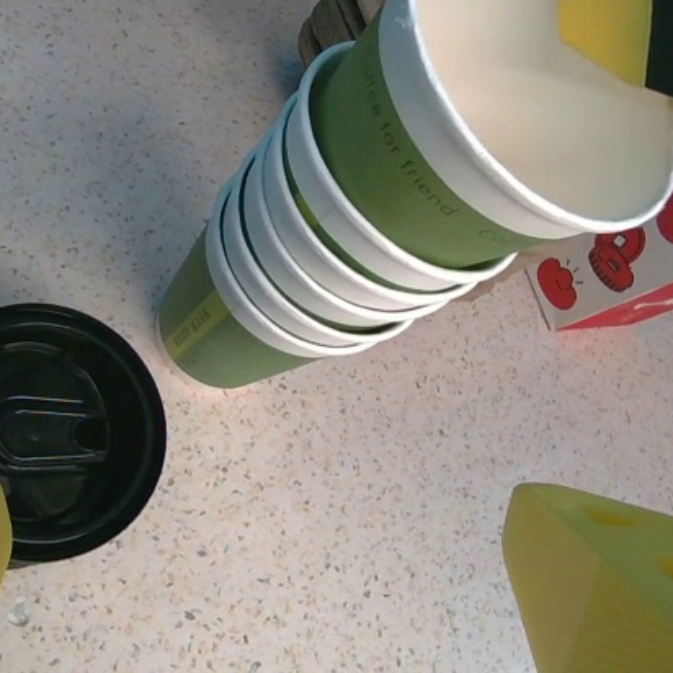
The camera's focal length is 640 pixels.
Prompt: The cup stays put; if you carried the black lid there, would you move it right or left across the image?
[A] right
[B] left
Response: [A]

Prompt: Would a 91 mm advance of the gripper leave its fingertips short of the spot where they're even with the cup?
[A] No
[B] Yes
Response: [B]

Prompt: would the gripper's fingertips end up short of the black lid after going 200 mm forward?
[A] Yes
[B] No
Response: [B]

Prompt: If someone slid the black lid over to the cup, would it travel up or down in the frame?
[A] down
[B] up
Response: [B]

